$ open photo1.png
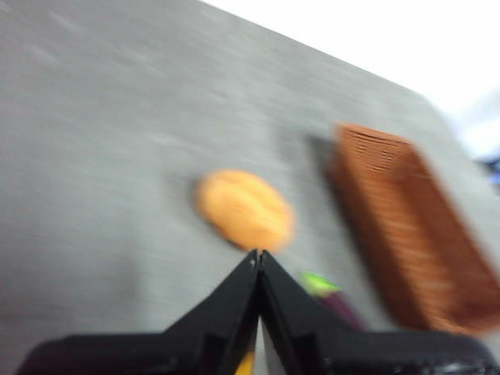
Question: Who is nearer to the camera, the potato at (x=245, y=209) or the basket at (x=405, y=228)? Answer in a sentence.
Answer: Between the basket at (x=405, y=228) and the potato at (x=245, y=209), the nearer to the camera turns out to be the potato.

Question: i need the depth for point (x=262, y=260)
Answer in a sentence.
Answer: The z-distance from the camera to point (x=262, y=260) is 120 mm.

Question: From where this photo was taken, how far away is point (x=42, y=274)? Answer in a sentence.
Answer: Point (x=42, y=274) lies at roughly 248 mm from the camera.

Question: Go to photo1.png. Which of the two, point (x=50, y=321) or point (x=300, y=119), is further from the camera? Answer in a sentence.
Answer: Of point (x=50, y=321) and point (x=300, y=119), the more remote from the camera is point (x=300, y=119).

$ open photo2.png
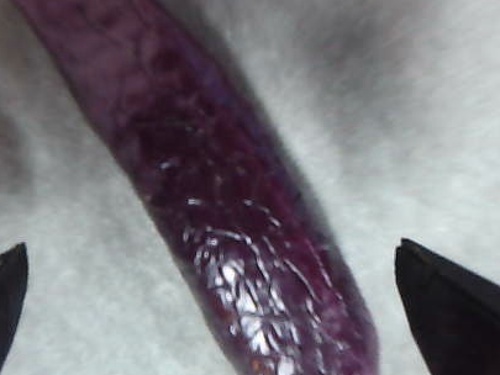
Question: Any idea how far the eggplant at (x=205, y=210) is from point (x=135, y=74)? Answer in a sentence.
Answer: distance from the eggplant at (x=205, y=210) to point (x=135, y=74) is roughly 34 mm

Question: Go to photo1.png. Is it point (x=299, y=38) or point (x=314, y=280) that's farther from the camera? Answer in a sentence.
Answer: Looking at point (x=299, y=38) and point (x=314, y=280), the one further back is point (x=299, y=38).

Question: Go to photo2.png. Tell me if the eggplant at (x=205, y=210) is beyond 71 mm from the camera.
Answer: Yes.

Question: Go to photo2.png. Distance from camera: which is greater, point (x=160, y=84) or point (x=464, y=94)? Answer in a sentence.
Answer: Of point (x=160, y=84) and point (x=464, y=94), the one farther from the camera is point (x=464, y=94).

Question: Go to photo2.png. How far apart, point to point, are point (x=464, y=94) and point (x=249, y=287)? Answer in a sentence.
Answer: Between point (x=464, y=94) and point (x=249, y=287), the distance is 86 mm.

